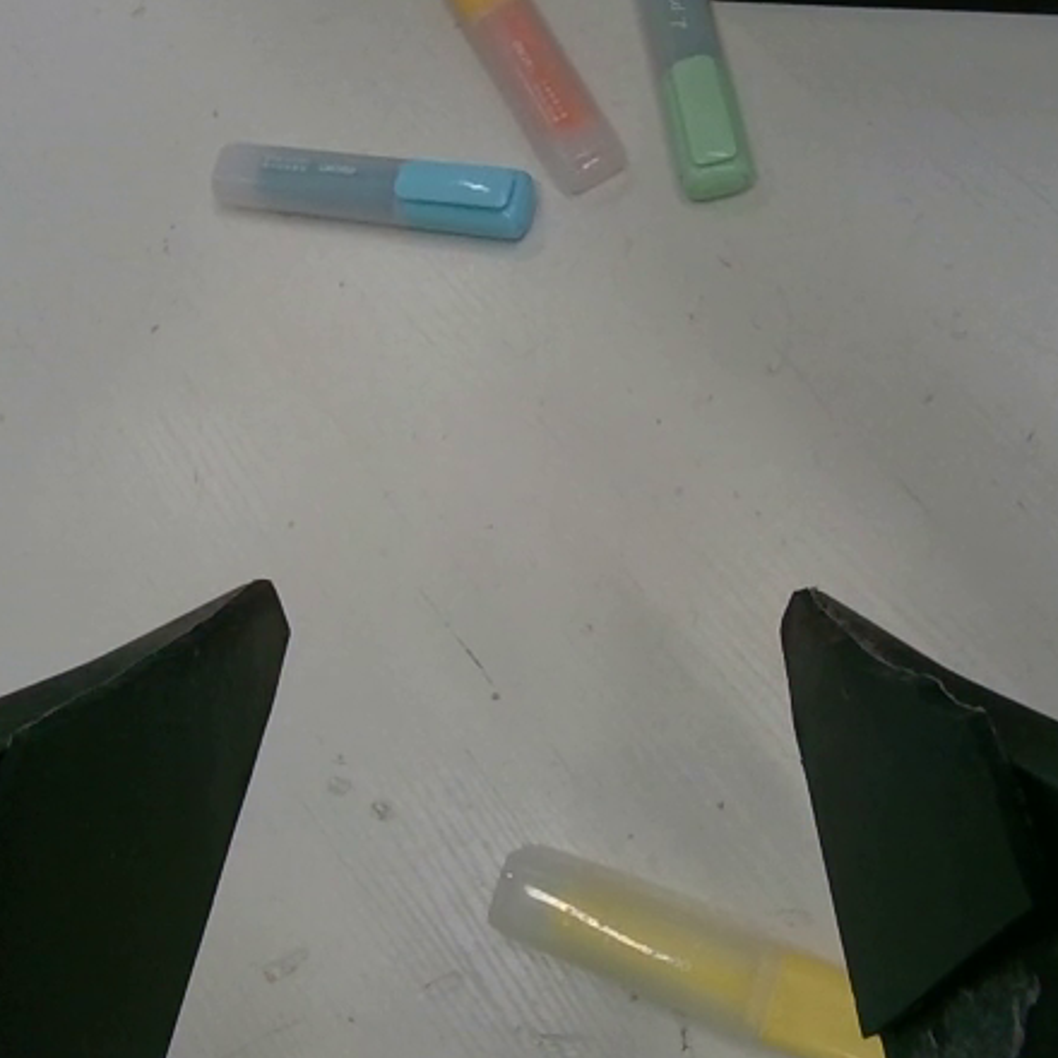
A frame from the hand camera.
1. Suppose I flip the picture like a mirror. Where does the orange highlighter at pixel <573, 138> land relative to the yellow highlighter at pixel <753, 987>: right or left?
right
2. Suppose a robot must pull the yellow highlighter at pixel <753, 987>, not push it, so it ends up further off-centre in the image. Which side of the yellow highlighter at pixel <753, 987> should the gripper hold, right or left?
right
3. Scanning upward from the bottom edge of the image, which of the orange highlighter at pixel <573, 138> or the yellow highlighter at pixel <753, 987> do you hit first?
the yellow highlighter
